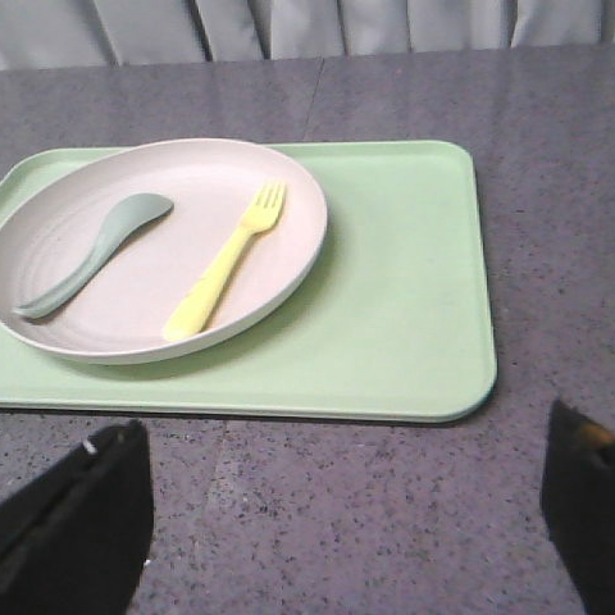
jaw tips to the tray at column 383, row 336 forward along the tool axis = 23.6 cm.
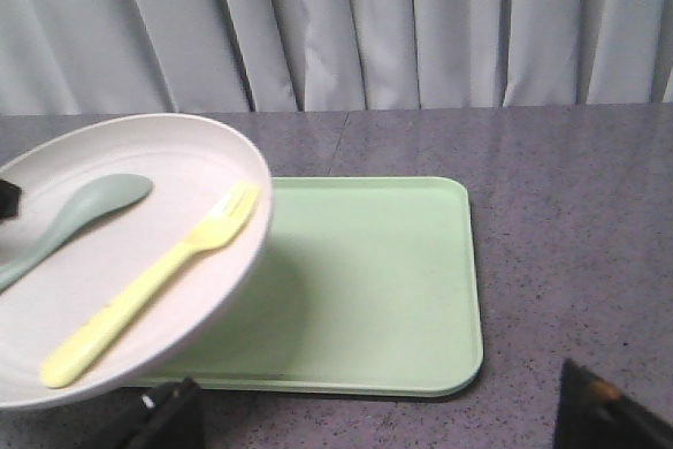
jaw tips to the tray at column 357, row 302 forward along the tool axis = 28.4 cm.
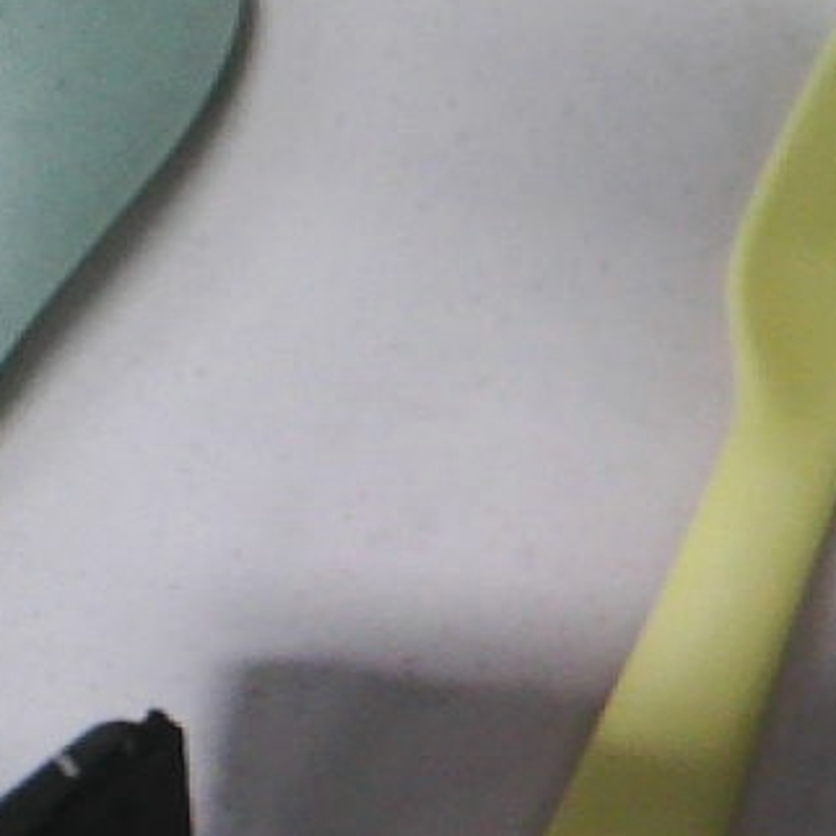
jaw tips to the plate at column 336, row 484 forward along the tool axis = 2.8 cm.
